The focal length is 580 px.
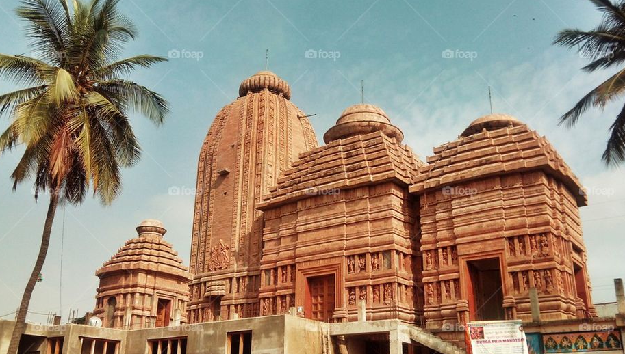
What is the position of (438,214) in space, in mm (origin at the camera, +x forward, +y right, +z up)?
(21691, 4719, -1397)

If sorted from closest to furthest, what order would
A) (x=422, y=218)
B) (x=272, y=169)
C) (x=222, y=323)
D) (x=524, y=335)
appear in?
(x=524, y=335), (x=222, y=323), (x=422, y=218), (x=272, y=169)

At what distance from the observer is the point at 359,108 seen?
91.4 ft

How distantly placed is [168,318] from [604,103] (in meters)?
26.2

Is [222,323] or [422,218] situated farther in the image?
[422,218]

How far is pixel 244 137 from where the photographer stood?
100 feet

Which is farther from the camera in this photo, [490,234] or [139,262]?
[139,262]

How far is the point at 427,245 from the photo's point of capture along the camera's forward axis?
21.6 m

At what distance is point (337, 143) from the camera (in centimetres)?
2601

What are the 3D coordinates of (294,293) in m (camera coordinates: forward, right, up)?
(23.23, -0.71, -4.68)

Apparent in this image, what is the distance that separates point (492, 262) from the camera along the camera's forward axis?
20.8m

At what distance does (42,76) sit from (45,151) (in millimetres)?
2171

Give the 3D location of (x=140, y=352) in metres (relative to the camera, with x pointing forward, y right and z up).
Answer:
(20.57, -6.11, -6.27)

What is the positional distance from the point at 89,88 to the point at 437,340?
1339 cm

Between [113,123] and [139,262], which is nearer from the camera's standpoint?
[113,123]

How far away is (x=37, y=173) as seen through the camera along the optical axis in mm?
17237

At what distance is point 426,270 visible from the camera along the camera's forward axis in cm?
2123

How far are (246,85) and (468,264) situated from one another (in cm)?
1822

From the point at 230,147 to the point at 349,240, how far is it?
1090 centimetres

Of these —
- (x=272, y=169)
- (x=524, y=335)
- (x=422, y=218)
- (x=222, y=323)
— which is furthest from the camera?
(x=272, y=169)

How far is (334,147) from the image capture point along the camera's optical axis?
2586 cm

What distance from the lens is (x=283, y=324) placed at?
17040mm

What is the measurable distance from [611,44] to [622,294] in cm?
674
